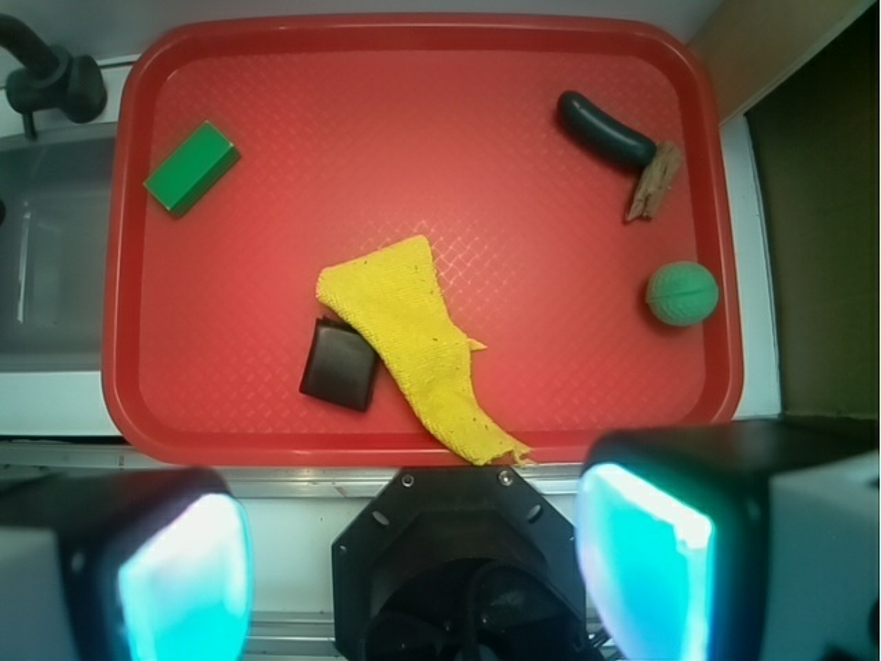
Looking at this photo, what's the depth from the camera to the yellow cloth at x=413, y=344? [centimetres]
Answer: 28.1
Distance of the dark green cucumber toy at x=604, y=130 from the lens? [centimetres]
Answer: 30.3
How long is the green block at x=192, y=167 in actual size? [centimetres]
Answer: 6.2
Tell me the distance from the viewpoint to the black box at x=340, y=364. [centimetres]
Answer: 27.3
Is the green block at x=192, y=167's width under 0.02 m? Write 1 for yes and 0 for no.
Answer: 0
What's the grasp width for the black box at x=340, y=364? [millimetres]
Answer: 41
